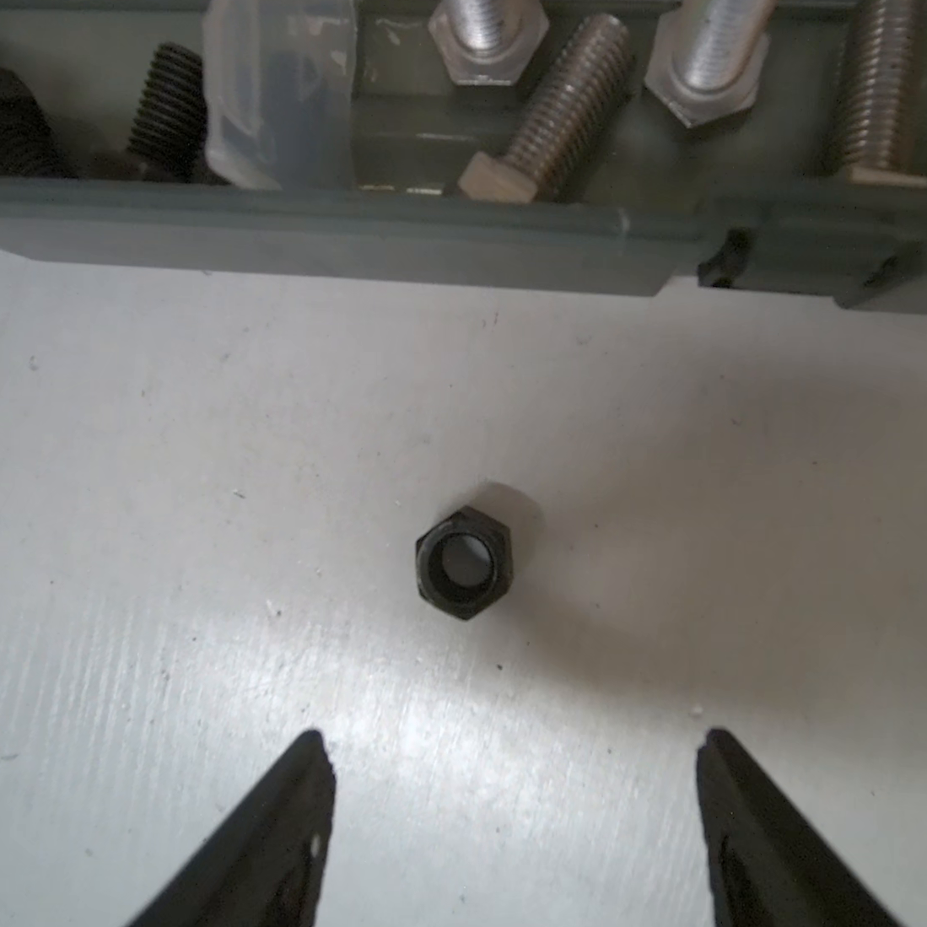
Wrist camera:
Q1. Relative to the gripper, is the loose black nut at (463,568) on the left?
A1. yep

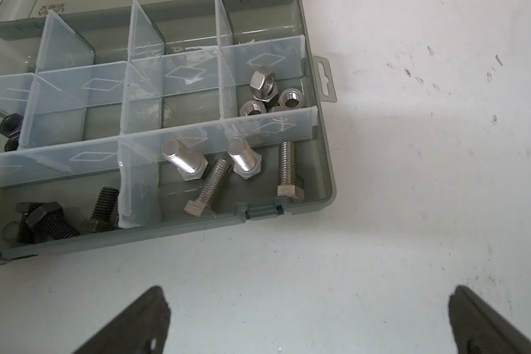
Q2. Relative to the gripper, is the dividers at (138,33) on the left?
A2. yep

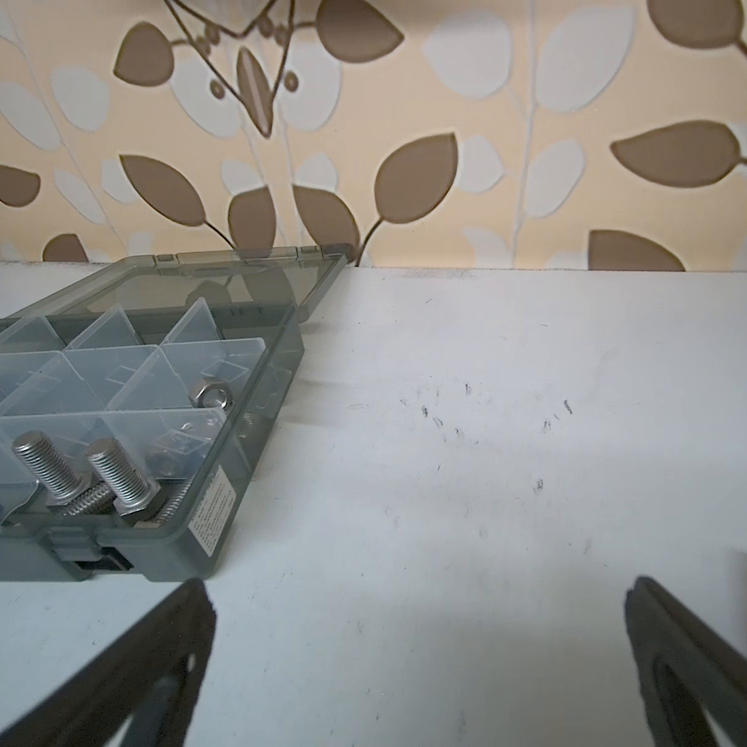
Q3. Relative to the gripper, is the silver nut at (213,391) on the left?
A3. yep

